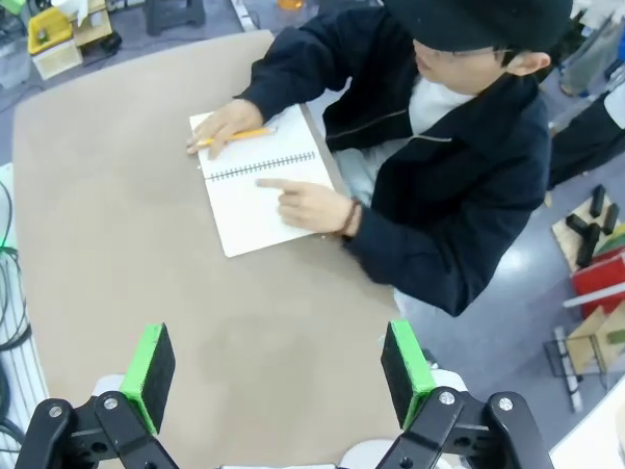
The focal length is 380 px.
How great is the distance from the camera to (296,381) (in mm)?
544

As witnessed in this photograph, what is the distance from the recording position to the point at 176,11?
5.833ft

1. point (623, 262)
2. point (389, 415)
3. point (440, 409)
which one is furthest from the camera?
point (623, 262)

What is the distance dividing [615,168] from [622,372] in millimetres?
1543

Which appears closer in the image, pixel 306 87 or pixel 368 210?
pixel 368 210

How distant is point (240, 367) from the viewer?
535 mm

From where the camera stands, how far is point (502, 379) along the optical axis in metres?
1.536

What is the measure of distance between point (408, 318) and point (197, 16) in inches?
73.71

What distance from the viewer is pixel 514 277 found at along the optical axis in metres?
1.724

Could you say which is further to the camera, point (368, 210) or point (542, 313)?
point (542, 313)

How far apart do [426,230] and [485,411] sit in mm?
574

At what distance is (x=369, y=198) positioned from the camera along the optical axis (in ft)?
2.761

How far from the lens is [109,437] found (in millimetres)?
74

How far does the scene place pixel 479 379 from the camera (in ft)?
4.965

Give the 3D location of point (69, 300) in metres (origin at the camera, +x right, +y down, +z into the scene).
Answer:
(-0.390, 0.103, 0.514)

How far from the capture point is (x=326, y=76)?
69.6 cm

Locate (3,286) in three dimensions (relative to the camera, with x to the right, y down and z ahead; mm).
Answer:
(-654, 105, 605)

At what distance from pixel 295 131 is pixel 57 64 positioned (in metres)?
1.720

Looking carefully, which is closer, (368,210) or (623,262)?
(368,210)

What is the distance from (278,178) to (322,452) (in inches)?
17.92

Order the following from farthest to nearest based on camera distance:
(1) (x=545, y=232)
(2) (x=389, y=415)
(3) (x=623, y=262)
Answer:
(1) (x=545, y=232), (3) (x=623, y=262), (2) (x=389, y=415)

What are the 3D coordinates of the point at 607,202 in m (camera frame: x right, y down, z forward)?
(2.077, -0.241, 2.083)

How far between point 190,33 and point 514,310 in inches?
87.36
